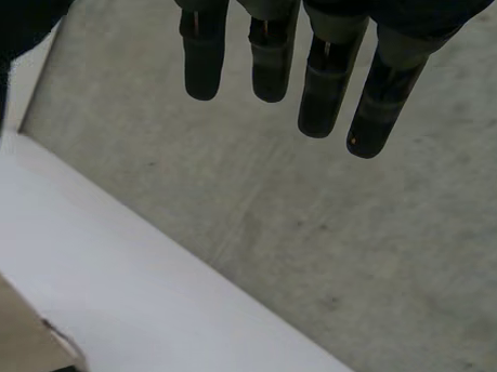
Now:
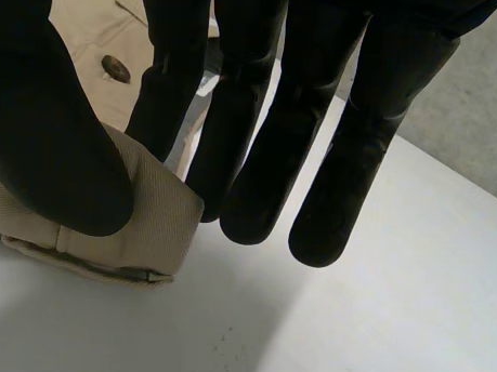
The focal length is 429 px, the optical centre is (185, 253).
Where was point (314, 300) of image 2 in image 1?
out of view
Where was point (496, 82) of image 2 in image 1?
[403, 321]
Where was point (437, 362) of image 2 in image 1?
out of view
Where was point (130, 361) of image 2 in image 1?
out of view
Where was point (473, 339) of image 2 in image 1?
out of view
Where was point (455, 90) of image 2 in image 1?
[372, 323]
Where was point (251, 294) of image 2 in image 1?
out of view
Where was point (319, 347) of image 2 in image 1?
out of view
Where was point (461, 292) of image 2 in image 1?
out of view
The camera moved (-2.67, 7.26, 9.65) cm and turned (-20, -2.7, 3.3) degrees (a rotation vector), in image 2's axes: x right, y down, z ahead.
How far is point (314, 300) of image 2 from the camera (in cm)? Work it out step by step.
Match in image 1: out of view, so can't triangulate
Depth ~ 29.8 cm
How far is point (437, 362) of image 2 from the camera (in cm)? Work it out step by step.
Match in image 1: out of view, so can't triangulate
Depth ~ 30.3 cm
